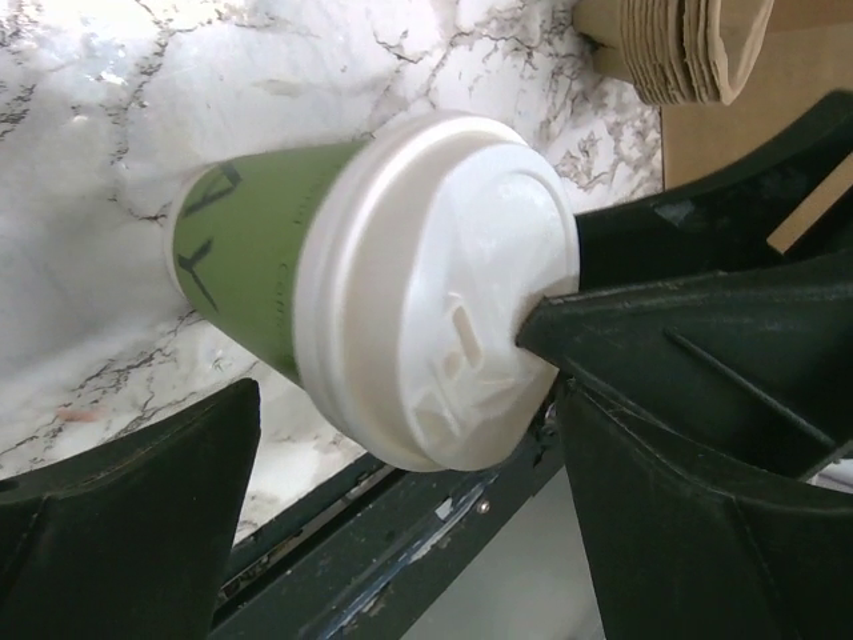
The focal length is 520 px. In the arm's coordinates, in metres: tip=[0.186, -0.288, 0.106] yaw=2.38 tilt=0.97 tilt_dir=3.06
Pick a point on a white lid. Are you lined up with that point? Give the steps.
White lid: at (443, 234)
Spot straight below the gripper: (407, 392)
Gap right in the picture: about -0.017 m (as if seen from straight overhead; perspective puts the point's pixel right of the landing spot)
Gap up in the picture: about 0.050 m
Picture right, in the arm's axes = (cos(yaw), sin(yaw)) = (cos(2.38), sin(2.38)) = (-0.724, 0.690)
Picture up, in the arm's axes = (-sin(yaw), cos(yaw)) = (-0.690, -0.724)
Move = gap right * picture right + gap up * picture up = -0.017 * (-0.724, 0.690) + 0.050 * (-0.690, -0.724) = (-0.022, -0.048) m
Goal = tip + move = (0.186, -0.288) + (-0.022, -0.048) = (0.164, -0.336) m
Distance to move = sqrt((-0.022)^2 + (-0.048)^2) = 0.053 m
Lined up (within 0.02 m)? 0.053 >= 0.02, so no
